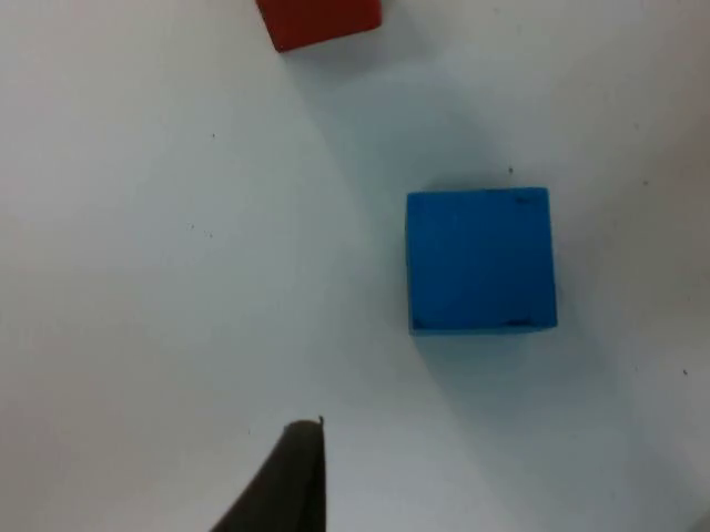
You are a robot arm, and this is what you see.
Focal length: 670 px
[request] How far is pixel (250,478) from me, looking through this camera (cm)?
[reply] It's 27.5 centimetres away.
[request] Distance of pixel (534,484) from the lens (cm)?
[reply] 26.8 centimetres.
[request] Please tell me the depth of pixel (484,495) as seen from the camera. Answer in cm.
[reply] Looks like 26.9 centimetres.
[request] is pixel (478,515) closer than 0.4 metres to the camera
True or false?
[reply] true
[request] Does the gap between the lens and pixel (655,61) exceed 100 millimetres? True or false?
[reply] true
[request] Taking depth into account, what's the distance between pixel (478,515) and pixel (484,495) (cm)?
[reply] Roughly 0.8 centimetres.
